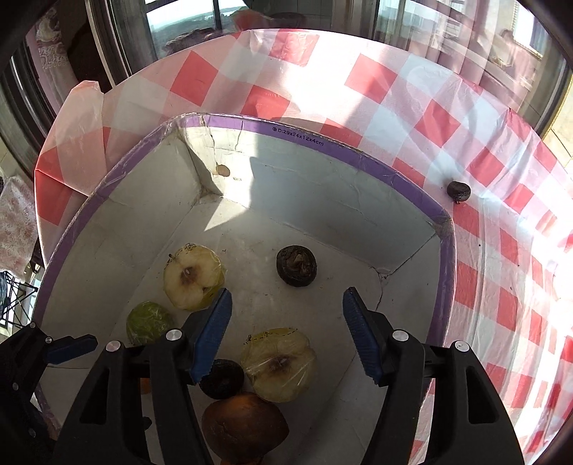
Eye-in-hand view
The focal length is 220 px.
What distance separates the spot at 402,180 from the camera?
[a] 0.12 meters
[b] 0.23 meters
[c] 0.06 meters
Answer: [a] 0.12 meters
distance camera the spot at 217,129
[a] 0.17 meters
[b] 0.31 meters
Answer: [a] 0.17 meters
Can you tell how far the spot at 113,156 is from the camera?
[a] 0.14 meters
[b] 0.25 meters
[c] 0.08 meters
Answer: [a] 0.14 meters
